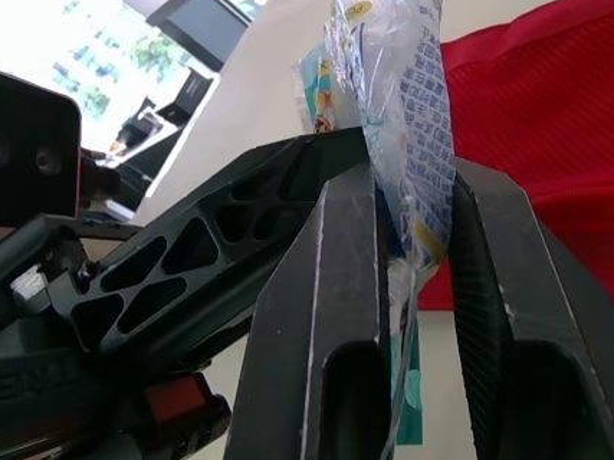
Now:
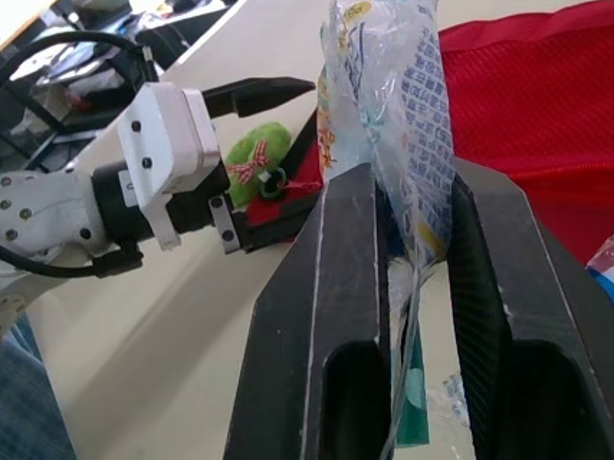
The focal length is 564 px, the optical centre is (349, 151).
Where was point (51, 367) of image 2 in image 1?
out of view
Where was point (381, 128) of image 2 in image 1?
moved
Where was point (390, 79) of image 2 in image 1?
moved
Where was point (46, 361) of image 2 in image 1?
out of view
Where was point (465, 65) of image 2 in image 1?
hidden
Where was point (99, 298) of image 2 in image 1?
out of view
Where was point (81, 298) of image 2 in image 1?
out of view
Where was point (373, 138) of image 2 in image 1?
moved
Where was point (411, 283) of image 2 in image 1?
on the gripper
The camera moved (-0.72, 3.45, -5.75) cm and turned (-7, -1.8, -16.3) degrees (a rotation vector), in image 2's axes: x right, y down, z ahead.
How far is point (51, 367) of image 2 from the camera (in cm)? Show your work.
Same point in image 1: out of view, so can't triangulate
Depth: about 40.0 cm
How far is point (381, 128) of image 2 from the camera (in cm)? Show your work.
Same point in image 1: it moved, so can't triangulate
Depth: about 8.1 cm
